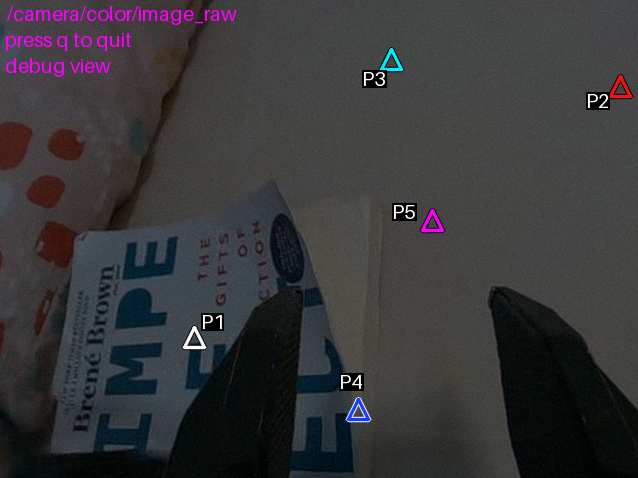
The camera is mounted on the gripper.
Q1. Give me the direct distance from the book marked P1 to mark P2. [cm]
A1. 25.4 cm

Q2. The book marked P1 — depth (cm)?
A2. 28.1 cm

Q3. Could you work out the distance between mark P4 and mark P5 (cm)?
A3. 10.0 cm

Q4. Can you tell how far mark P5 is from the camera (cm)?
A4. 26.6 cm

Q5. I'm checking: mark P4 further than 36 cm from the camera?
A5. No

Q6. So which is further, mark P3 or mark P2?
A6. Mark P3

